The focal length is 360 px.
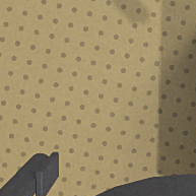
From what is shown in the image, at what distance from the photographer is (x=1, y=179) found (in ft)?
0.917

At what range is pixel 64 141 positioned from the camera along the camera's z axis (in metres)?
0.269

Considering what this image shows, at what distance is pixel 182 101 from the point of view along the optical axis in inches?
9.92

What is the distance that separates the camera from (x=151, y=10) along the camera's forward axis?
0.245 meters

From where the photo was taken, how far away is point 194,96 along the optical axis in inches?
9.85

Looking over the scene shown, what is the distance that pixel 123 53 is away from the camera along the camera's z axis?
0.829 ft

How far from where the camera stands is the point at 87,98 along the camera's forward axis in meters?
0.262

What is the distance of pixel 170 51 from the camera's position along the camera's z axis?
248mm

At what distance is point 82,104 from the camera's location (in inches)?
10.34
